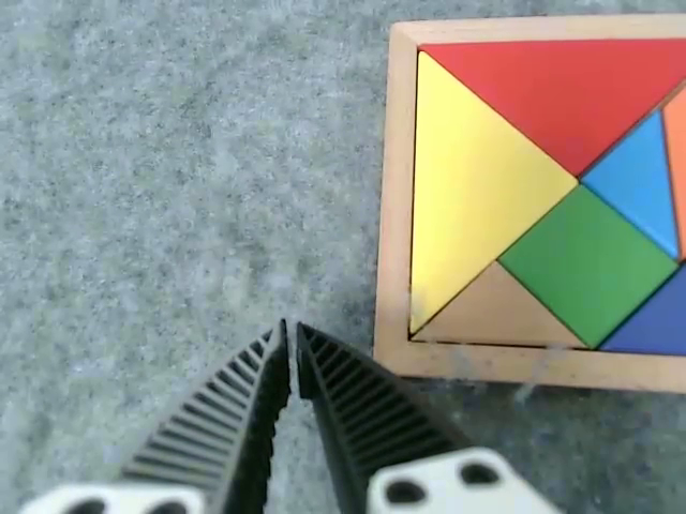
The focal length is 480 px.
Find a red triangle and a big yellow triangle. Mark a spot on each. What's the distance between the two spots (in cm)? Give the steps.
Red triangle: at (575, 95), depth ≈ 15.6 cm
Big yellow triangle: at (487, 182), depth ≈ 15.1 cm
Gap in the image plane ≈ 4.1 cm
Depth gap = 15.6 - 15.1 = 0.5 cm
Straight-line distance = √(gap in the image plane² + depth gap²) = √(4.1² + 0.5²) = 4.1 cm
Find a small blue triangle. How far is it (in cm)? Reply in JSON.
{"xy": [629, 177], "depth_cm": 14.7}
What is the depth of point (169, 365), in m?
0.16
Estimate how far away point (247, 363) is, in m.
0.11
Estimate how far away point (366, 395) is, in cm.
9.6
